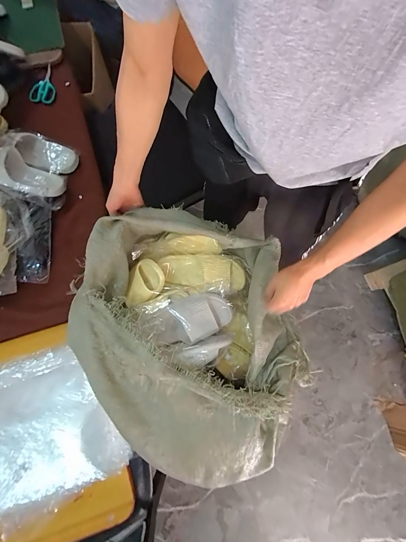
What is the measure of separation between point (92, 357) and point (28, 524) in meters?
0.486

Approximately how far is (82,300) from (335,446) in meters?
1.384

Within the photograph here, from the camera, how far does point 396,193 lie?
1.046 feet

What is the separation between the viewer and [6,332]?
2.244 ft

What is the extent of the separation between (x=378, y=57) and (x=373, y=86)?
0.062ft

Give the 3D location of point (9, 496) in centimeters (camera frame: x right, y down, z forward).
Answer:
(-46.9, 54.7, 59.7)

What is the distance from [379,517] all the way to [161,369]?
149.4 centimetres

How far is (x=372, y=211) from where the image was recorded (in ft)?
1.135

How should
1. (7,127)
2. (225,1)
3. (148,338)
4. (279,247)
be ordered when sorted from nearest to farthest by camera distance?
1. (225,1)
2. (148,338)
3. (279,247)
4. (7,127)

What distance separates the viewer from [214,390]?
0.532 meters

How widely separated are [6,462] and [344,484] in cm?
141.7

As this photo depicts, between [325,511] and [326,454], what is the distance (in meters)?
0.225

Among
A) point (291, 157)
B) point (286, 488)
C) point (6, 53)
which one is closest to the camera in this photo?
point (291, 157)

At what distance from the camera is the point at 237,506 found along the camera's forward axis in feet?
3.632

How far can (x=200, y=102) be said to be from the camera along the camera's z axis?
16.20 inches

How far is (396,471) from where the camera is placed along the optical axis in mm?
1200

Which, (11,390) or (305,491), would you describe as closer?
(11,390)

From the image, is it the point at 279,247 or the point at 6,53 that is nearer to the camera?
the point at 279,247

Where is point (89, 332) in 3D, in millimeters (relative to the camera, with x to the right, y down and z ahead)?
(-270, 146, 585)

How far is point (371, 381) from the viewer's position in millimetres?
1263

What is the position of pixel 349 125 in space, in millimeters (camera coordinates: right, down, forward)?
(145, -144, 244)

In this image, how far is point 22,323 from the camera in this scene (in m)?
0.695

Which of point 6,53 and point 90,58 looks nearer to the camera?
point 6,53
